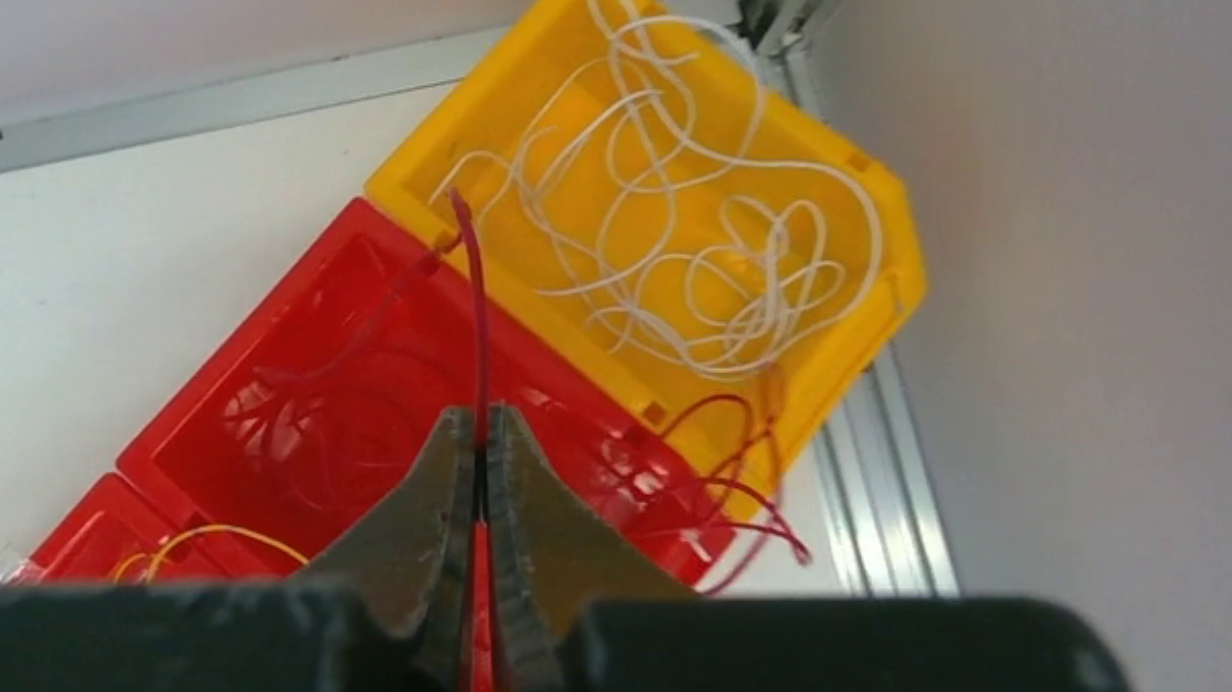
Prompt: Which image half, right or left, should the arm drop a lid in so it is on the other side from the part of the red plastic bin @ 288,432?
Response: right

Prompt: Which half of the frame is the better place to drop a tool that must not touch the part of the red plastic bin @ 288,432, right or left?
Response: right

